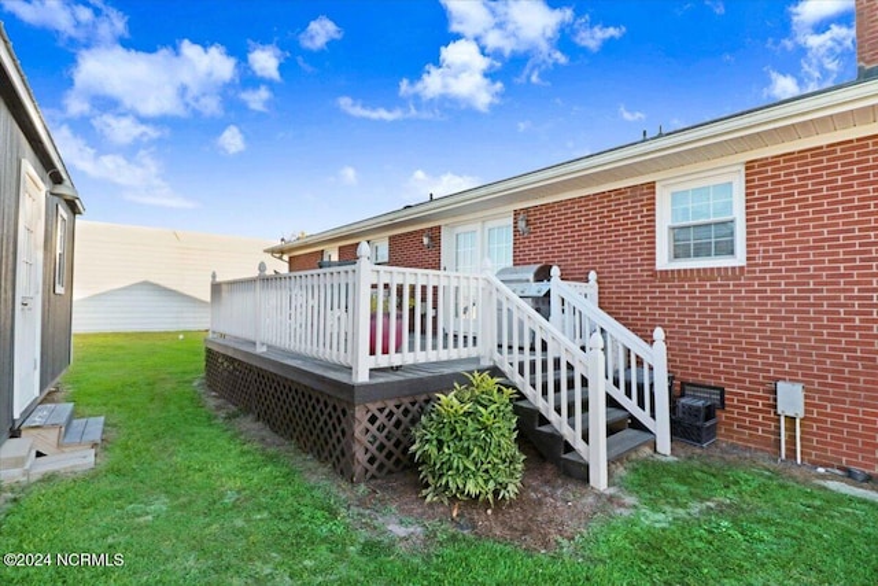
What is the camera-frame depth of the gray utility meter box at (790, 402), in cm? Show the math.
Edges: (790, 381), (790, 417)
Actual size across the view ~ 35.0 cm
Apparent size = 417 - 381 = 36 px
Focal length ~ 420 px
Depth = focal length * actual size / apparent size = 420 * 35.0 / 36 = 408.3 cm
